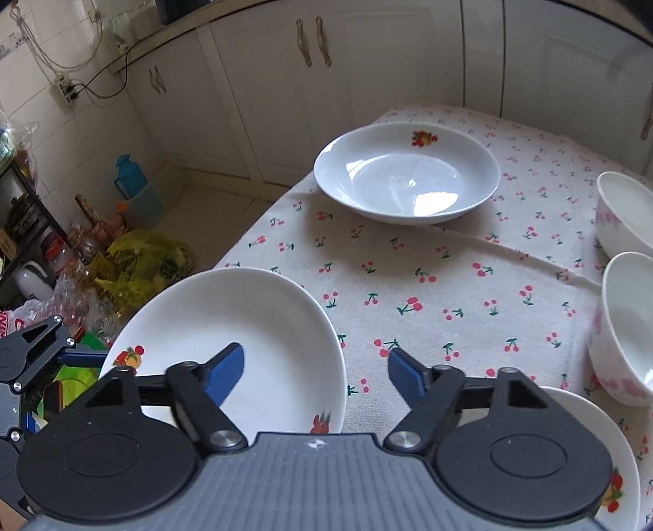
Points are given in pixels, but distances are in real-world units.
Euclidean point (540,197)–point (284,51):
0.752 meters
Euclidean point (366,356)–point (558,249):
0.195 meters
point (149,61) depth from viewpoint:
0.910 meters
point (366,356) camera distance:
0.190 meters
